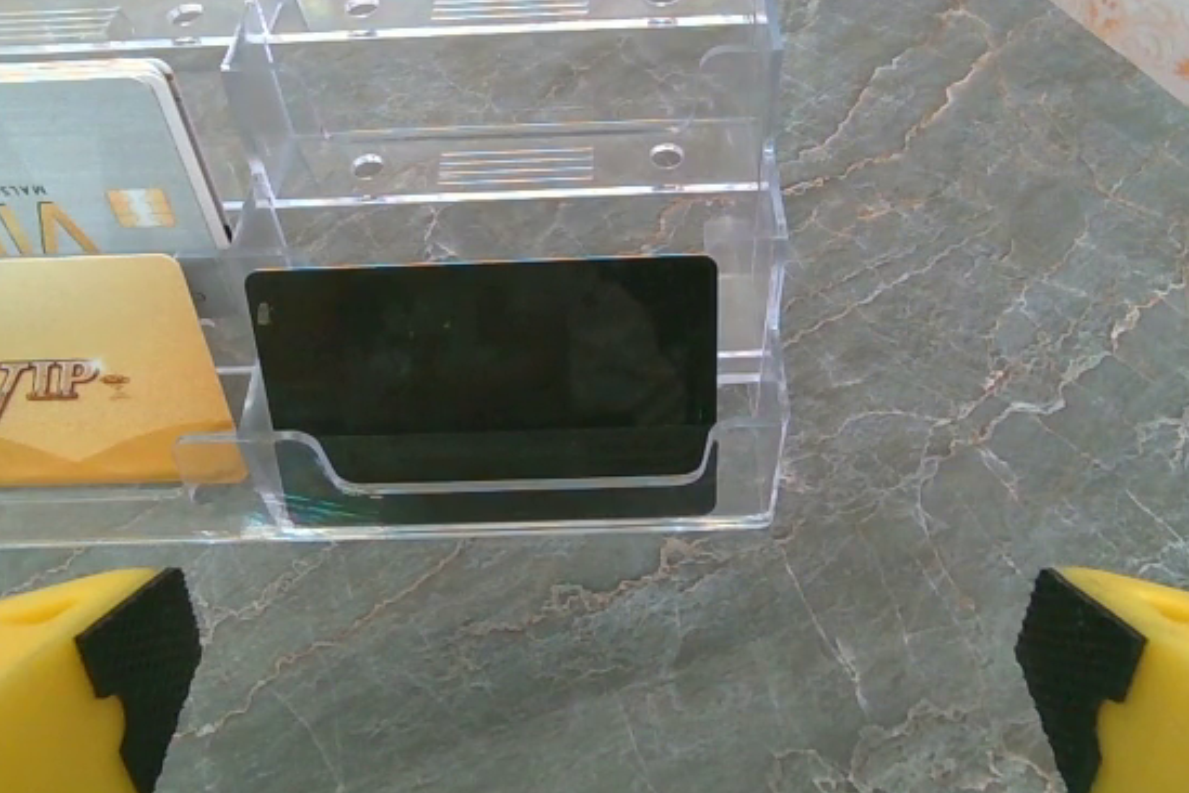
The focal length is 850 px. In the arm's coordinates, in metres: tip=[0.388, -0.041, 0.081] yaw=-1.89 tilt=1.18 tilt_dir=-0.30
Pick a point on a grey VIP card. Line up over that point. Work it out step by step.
Grey VIP card: pixel (55, 180)
Spot straight below the gripper: (630, 756)
Error right in the picture: about -0.103 m
Error up in the picture: about 0.083 m
Picture right, in the arm's axes = (cos(yaw), sin(yaw)) = (cos(-1.89), sin(-1.89)) = (-0.314, -0.949)
Picture up, in the arm's axes = (-sin(yaw), cos(yaw)) = (0.949, -0.314)
Move = error right * picture right + error up * picture up = -0.103 * (-0.314, -0.949) + 0.083 * (0.949, -0.314) = (0.111, 0.072) m
Goal = tip + move = (0.388, -0.041) + (0.111, 0.072) = (0.499, 0.031) m
Length of the move = sqrt(0.111^2 + 0.072^2) = 0.132 m
Lined up before moving (within 0.02 m)? 0.132 >= 0.02, so no
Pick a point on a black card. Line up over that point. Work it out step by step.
Black card: pixel (479, 352)
Spot straight below the gripper: (630, 756)
Error right in the picture: about -0.026 m
Error up in the picture: about 0.059 m
Picture right, in the arm's axes = (cos(yaw), sin(yaw)) = (cos(-1.89), sin(-1.89)) = (-0.314, -0.949)
Picture up, in the arm's axes = (-sin(yaw), cos(yaw)) = (0.949, -0.314)
Move = error right * picture right + error up * picture up = -0.026 * (-0.314, -0.949) + 0.059 * (0.949, -0.314) = (0.064, 0.006) m
Goal = tip + move = (0.388, -0.041) + (0.064, 0.006) = (0.452, -0.035) m
Length of the move = sqrt(0.064^2 + 0.006^2) = 0.064 m
Lined up before moving (within 0.02 m)? 0.064 >= 0.02, so no
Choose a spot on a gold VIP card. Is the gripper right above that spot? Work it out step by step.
Gold VIP card: pixel (55, 373)
Spot straight below the gripper: (630, 756)
Error right in the picture: about -0.109 m
Error up in the picture: about 0.059 m
Picture right, in the arm's axes = (cos(yaw), sin(yaw)) = (cos(-1.89), sin(-1.89)) = (-0.314, -0.949)
Picture up, in the arm's axes = (-sin(yaw), cos(yaw)) = (0.949, -0.314)
Move = error right * picture right + error up * picture up = -0.109 * (-0.314, -0.949) + 0.059 * (0.949, -0.314) = (0.090, 0.085) m
Goal = tip + move = (0.388, -0.041) + (0.090, 0.085) = (0.478, 0.044) m
Length of the move = sqrt(0.090^2 + 0.085^2) = 0.124 m
Lined up (within 0.02 m)? 0.124 >= 0.02, so no
